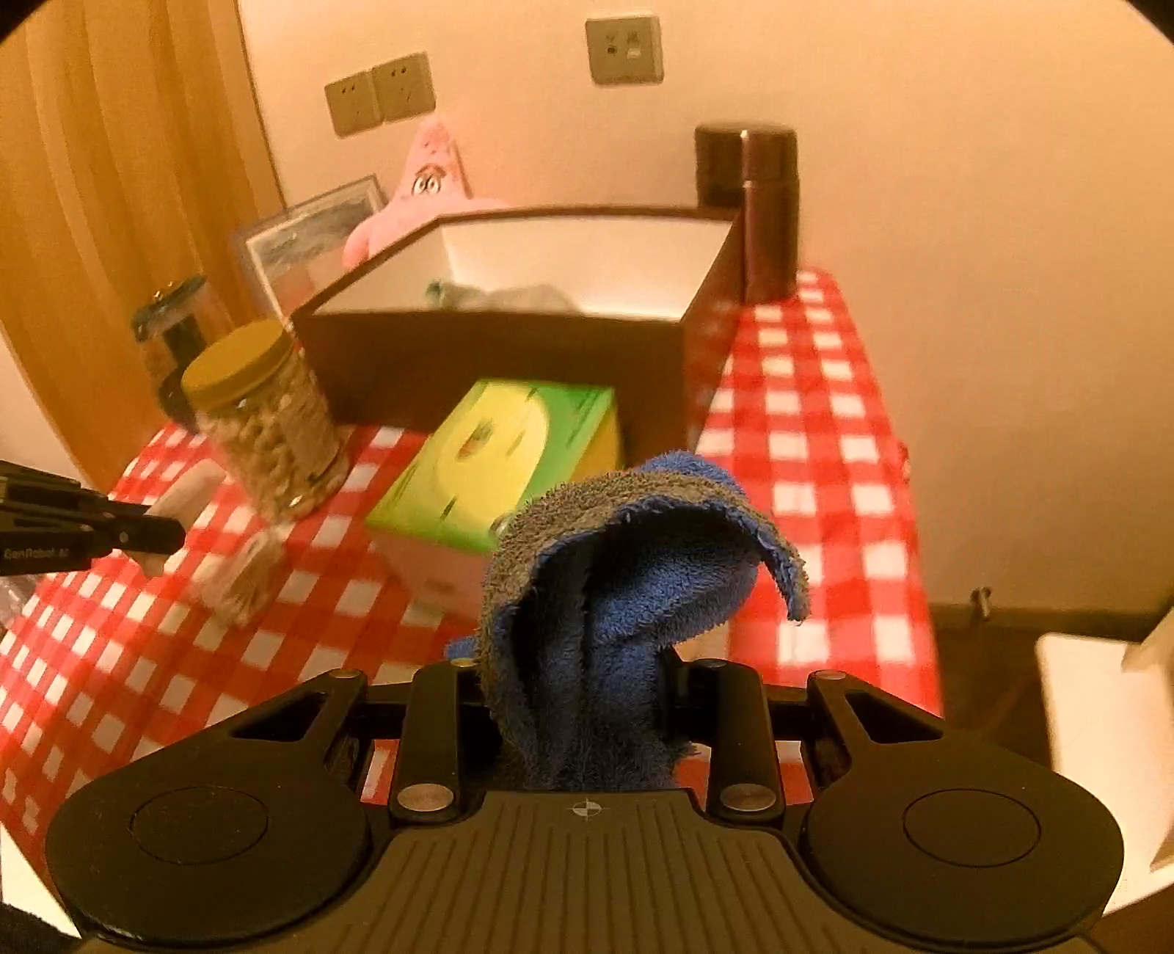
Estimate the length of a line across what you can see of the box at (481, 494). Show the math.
True size ≈ 15.3 cm
Opposite edges: (401, 578), (584, 386)
Size in the image = √((584 - 401)² + (578 - 386)²) = 265 px
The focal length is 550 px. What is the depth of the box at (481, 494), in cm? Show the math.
Distance = focal length × true size / size in the image = 550 × 15.3 / 265 = 31.8 cm
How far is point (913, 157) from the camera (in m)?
0.472
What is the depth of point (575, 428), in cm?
29.7
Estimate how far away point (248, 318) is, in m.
0.676
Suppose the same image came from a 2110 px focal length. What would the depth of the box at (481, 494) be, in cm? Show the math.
Distance = focal length × true size / size in the image = 2110 × 15.3 / 265 = 121.8 cm
